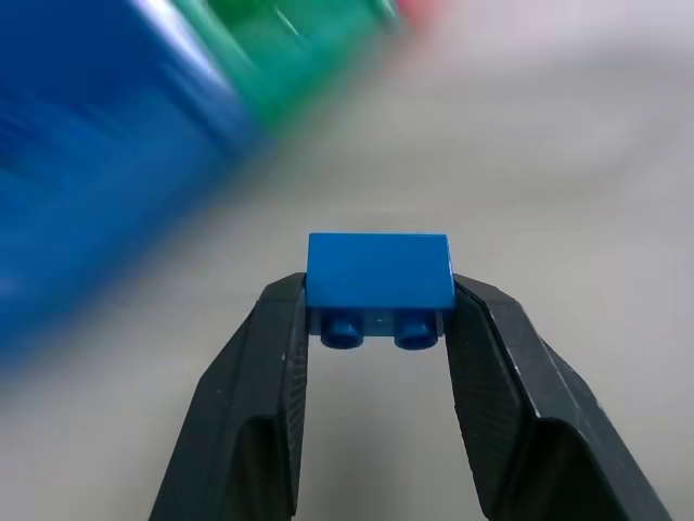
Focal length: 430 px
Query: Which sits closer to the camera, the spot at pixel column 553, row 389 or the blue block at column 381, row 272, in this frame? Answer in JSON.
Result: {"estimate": "spot at pixel column 553, row 389"}
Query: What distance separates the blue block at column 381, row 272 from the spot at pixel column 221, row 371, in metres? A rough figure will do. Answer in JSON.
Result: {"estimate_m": 0.04}
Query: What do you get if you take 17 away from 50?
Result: Taking 17 away from 50 leaves 33.
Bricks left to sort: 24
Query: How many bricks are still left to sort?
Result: 24 bricks.
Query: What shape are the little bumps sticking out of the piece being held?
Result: They are short, round cylinders.
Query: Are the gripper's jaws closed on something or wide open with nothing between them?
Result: Closed on something.
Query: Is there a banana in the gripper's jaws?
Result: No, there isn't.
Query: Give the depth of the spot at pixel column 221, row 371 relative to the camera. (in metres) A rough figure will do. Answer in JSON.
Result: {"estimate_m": 0.07}
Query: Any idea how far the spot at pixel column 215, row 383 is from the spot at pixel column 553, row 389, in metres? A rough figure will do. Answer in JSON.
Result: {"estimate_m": 0.05}
